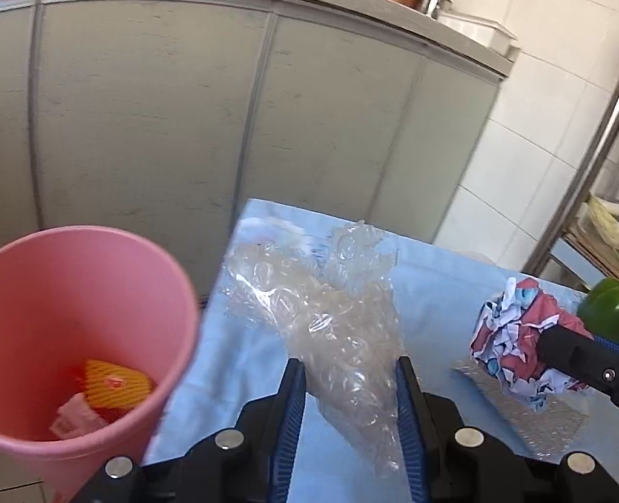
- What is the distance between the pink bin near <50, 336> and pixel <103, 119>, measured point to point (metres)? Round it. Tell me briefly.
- Roughly 0.35 m.
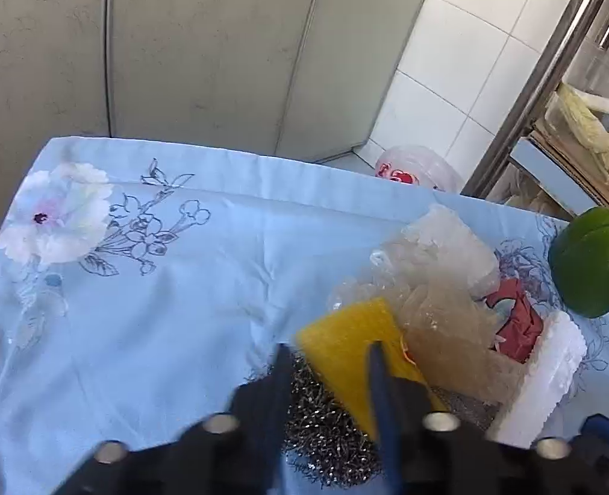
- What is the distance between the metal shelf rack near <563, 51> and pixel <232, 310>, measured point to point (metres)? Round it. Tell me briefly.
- Roughly 0.47 m.
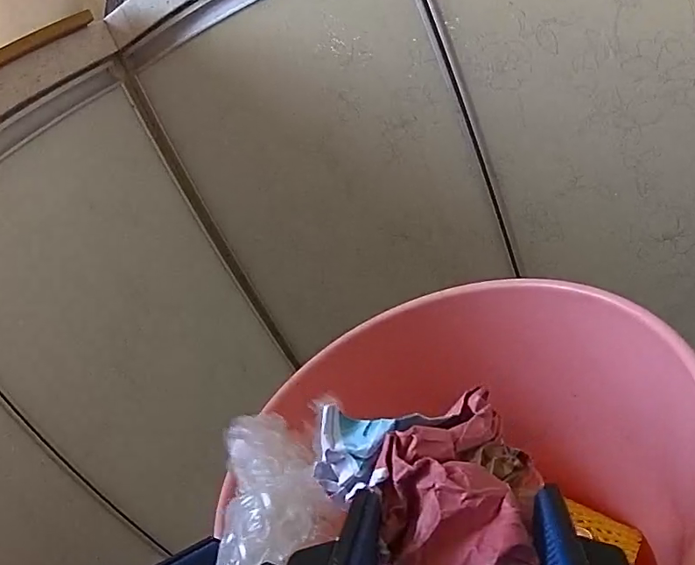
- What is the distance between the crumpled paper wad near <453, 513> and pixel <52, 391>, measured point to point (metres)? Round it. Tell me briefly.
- Roughly 0.51 m.
